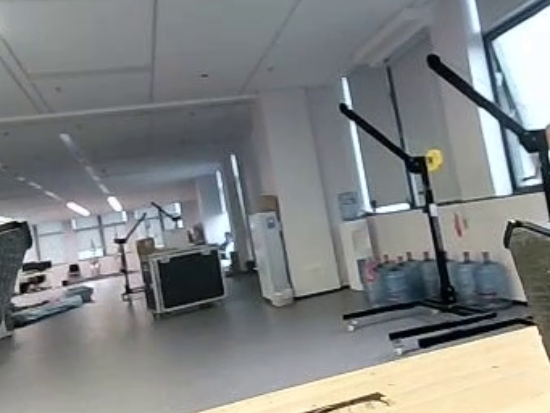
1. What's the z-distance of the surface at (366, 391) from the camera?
42.2 cm
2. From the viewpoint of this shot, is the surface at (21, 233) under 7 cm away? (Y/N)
N
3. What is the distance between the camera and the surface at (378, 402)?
39.9 cm
